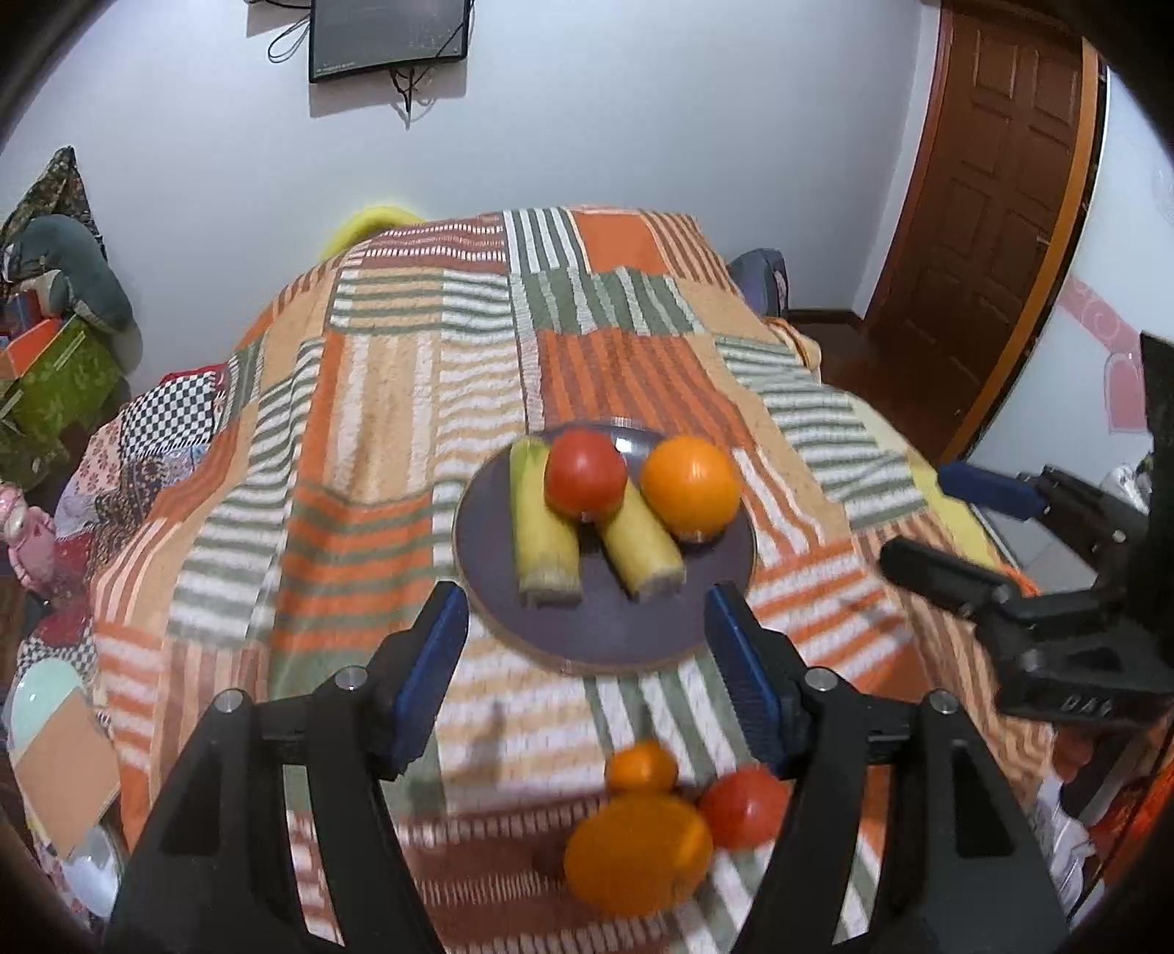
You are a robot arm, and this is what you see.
the red tomato @ <585, 474> depth (from camera)	0.245 m
more remote of the large orange @ <690, 486> and the loose tomato @ <742, 808>	The large orange
far object the blanket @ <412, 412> vs the dark purple plate	The blanket
the red tomato @ <585, 474> breadth	0.045 m
width across the large orange @ <690, 486>	0.059 m
